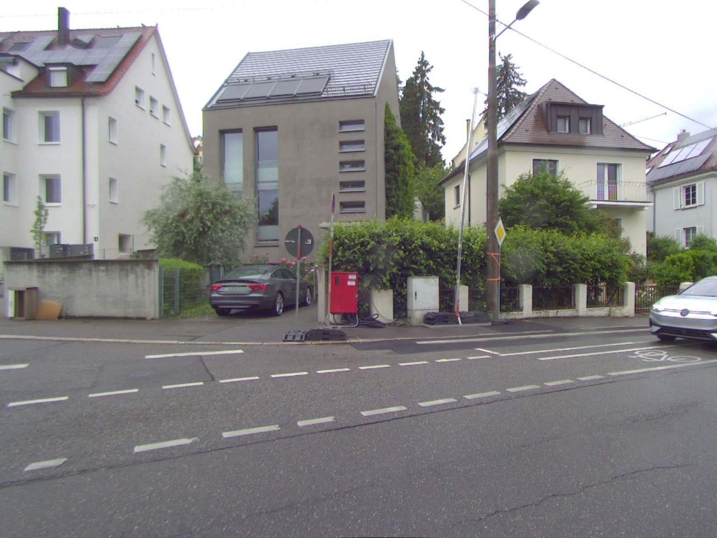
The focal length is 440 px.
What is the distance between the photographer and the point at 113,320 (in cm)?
1103

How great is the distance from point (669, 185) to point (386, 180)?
25.9 meters

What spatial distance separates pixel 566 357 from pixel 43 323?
11026 millimetres

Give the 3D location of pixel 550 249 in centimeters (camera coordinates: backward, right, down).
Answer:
(-1367, 610, -60)

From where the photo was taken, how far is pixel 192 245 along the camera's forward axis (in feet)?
51.0

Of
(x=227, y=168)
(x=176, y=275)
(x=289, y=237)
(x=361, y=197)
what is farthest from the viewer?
(x=227, y=168)

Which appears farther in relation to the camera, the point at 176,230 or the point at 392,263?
the point at 176,230

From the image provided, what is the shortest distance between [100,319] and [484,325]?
9841mm

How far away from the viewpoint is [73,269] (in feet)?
39.9

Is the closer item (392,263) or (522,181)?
(392,263)

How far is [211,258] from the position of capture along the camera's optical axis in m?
15.2

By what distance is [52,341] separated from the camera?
827 centimetres

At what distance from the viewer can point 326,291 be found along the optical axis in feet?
29.9

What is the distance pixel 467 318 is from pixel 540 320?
251 cm

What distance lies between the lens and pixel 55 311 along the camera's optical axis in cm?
1220

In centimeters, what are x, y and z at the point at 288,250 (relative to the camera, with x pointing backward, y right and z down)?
(-912, -141, -36)

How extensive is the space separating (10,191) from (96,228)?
467 cm

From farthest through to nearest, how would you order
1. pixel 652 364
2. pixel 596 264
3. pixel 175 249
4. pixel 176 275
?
pixel 175 249
pixel 596 264
pixel 176 275
pixel 652 364

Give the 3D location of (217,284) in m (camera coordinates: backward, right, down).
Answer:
(-12.06, -3.76, 0.39)

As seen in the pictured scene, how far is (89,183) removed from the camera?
74.6 feet

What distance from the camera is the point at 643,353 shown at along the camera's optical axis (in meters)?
7.77

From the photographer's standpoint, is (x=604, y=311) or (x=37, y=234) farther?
(x=37, y=234)

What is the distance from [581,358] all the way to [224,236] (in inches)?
465
